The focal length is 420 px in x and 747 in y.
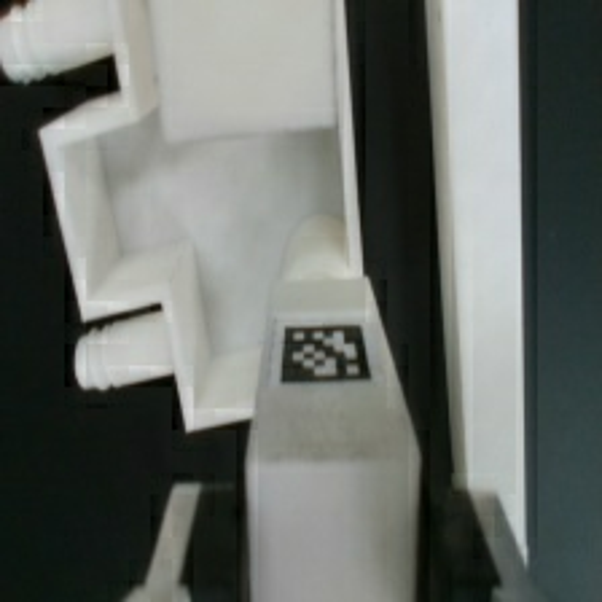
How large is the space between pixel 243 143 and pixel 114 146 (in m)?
0.048

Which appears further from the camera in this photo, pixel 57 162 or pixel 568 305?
pixel 568 305

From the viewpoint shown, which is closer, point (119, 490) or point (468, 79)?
point (468, 79)

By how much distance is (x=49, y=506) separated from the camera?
0.211 m

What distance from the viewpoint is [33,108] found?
166 mm

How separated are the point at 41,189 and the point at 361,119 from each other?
13.0 centimetres

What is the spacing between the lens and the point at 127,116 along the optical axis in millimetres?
133

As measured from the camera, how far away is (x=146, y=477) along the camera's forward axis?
0.664ft

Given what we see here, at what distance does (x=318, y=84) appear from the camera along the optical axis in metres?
0.121

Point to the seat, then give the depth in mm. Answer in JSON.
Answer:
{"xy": [189, 189], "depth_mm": 161}

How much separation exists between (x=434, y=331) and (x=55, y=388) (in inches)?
6.65

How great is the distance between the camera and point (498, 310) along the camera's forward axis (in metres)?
0.137

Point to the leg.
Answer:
(329, 404)

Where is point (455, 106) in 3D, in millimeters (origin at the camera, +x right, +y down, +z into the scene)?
(44, -31, 124)

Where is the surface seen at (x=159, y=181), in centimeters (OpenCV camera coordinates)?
(-5.5, -2.4, 16.1)

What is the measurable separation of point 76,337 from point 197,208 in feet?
0.233

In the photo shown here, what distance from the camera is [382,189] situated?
162 mm

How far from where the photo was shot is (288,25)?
0.388 feet

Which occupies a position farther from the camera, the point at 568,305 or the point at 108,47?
the point at 568,305
